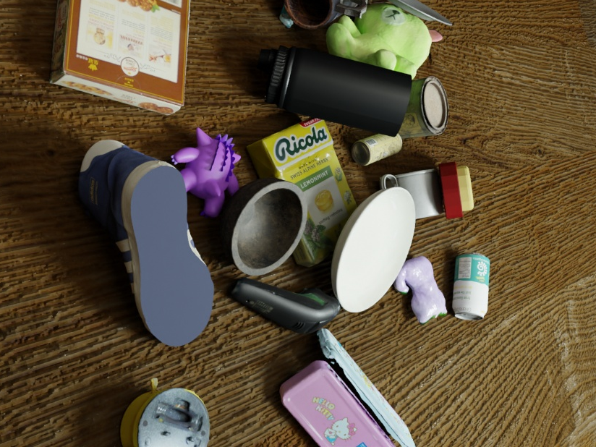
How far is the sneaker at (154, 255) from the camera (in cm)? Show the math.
Edges: (99, 140), (199, 335)
True span across the view ≈ 23.4 cm
Span in pixels = √((199 − 99)² + (335 − 140)²) = 219 px
Focal length ≈ 660 px
Depth = focal length × true span / span in pixels = 660 × 23.4 / 219 = 70.5 cm
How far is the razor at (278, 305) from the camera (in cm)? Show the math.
Edges: (230, 294), (339, 311)
True span across the view ≈ 13.8 cm
Span in pixels = √((339 − 230)² + (311 − 294)²) = 110 px
Depth = focal length × true span / span in pixels = 660 × 13.8 / 110 = 82.8 cm
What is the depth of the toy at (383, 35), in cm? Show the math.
Edges: (329, 26), (429, 54)
True span across the view ≈ 15.5 cm
Span in pixels = √((429 − 329)² + (54 − 26)²) = 104 px
Depth = focal length × true span / span in pixels = 660 × 15.5 / 104 = 98.4 cm
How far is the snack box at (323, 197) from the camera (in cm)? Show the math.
Edges: (275, 132), (328, 256)
True span across the view ≈ 18.0 cm
Span in pixels = √((328 − 275)² + (256 − 132)²) = 135 px
Depth = focal length × true span / span in pixels = 660 × 18.0 / 135 = 88.0 cm
